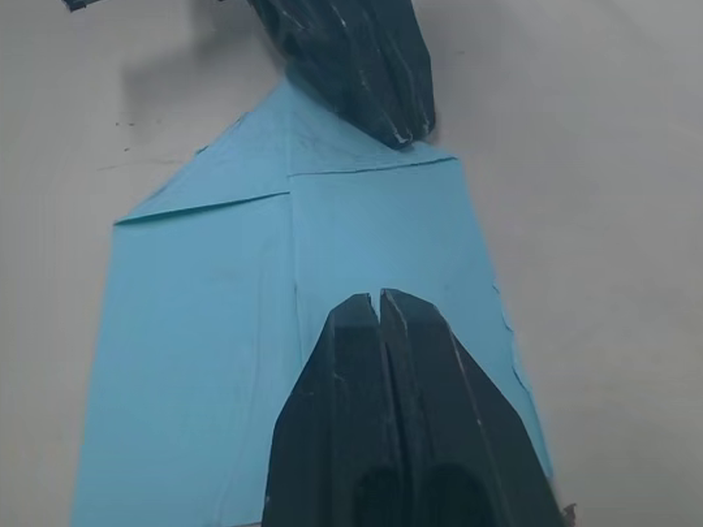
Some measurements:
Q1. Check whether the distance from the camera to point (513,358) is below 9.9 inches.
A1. yes

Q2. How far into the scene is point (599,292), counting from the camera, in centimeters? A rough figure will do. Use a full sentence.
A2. The camera is separated from point (599,292) by 11 centimeters.

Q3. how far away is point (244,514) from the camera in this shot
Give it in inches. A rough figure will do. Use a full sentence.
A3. Looking through the camera, point (244,514) is about 4 inches away.

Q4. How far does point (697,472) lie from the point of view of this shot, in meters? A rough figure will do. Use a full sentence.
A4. The estimated depth of point (697,472) from the camera is 0.09 meters.

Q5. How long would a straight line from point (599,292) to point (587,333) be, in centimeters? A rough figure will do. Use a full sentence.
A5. The segment joining point (599,292) and point (587,333) has a length of 1 centimeter.

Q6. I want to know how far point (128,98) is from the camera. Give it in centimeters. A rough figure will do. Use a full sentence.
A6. From where the picture was taken, point (128,98) is about 15 centimeters away.

